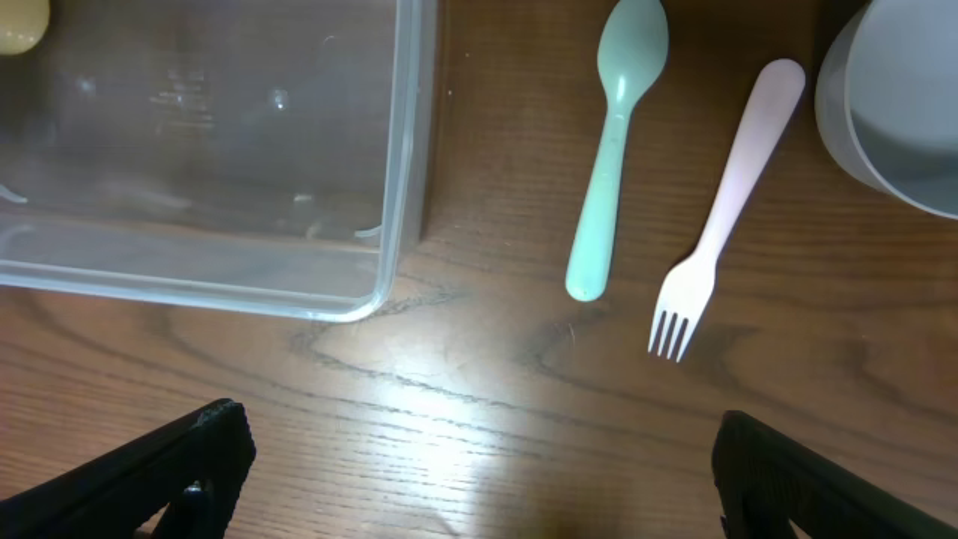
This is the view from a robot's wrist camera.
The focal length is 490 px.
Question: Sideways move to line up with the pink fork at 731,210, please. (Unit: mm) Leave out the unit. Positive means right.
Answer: 130

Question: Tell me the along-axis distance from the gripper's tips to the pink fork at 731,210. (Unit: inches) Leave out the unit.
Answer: 6.5

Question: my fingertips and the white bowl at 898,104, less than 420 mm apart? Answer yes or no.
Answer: Yes.

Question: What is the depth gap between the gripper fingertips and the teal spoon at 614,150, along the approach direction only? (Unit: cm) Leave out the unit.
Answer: 18.3

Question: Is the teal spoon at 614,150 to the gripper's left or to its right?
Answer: right

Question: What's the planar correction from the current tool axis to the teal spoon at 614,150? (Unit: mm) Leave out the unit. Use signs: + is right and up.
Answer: (71, 22)

